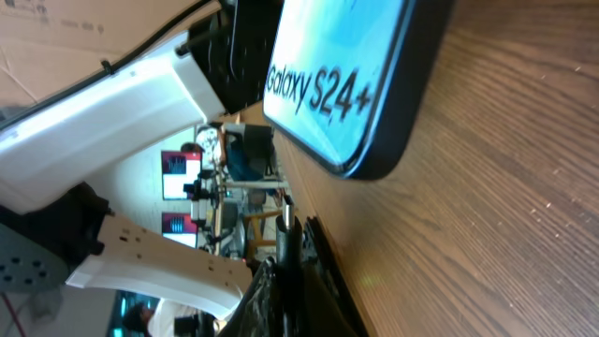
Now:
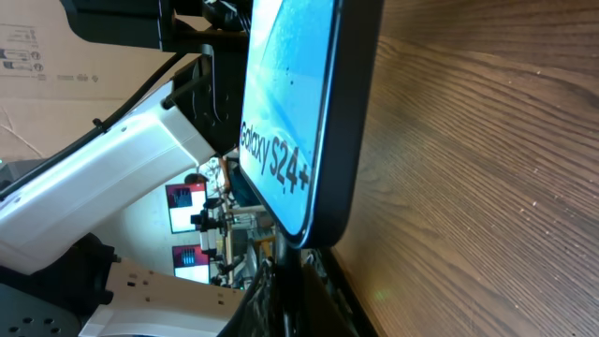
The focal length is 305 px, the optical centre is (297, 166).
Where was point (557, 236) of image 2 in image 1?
[567, 240]
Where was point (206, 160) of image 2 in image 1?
[213, 120]
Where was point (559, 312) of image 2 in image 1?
[555, 315]
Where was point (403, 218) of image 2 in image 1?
[405, 207]
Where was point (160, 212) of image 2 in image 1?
[153, 176]
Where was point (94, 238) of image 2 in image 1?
[88, 188]
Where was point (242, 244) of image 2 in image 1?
[232, 218]
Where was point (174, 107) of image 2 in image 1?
[189, 56]
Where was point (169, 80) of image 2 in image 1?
[184, 31]
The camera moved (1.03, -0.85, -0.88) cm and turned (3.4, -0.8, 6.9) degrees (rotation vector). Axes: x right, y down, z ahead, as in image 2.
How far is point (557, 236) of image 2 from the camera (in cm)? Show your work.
Same point in image 1: (567, 240)
Lens distortion: small
Without the rotation = (567, 240) rotated by (-3.4, 0.8, -6.9) degrees = (587, 226)
Disparity in x = 587 - 557 = 30 px
Pixels from centre = 587 - 297 = 290 px
Depth = (focal length * move right - pixels from centre * move ahead) / disparity = (305 * 1.03 - 290 * (-0.88)) / 30 = (314.15 - (-255.2)) / 30 = 569.35 / 30 = 19.0 cm
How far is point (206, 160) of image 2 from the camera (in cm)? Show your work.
Same point in image 1: (213, 120)
Lens distortion: small
Without the rotation = (213, 120) rotated by (-3.4, 0.8, -6.9) degrees = (214, 148)
Disparity in y = 148 - 160 = -12 px
Pixels from centre = 148 - 166 = -18 px
Depth = (focal length * move down - pixels from centre * move ahead) / disparity = (305 * (-0.85) - (-18) * (-0.88)) / (-12) = (-259.25 - 15.84) / (-12) = -275.09 / (-12) = 22.9 cm
